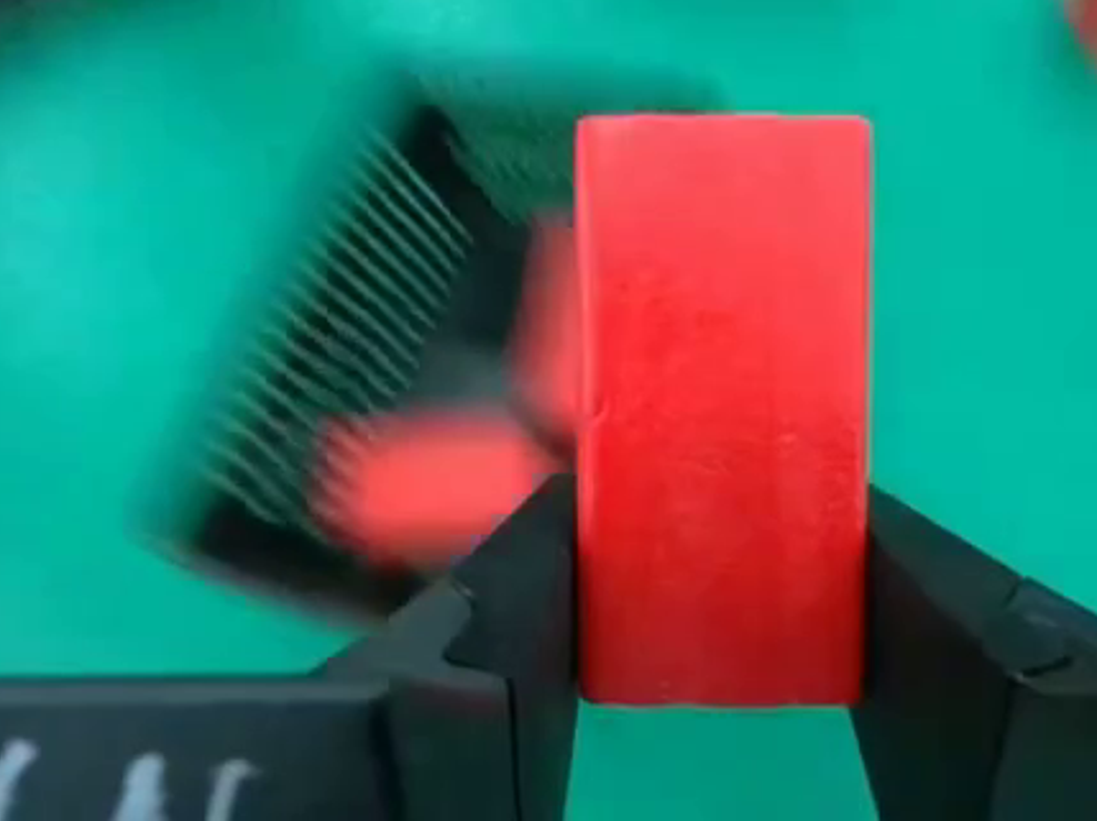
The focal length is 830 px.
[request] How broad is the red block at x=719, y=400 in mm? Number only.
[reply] 28
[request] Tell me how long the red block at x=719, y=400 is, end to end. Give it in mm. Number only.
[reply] 58
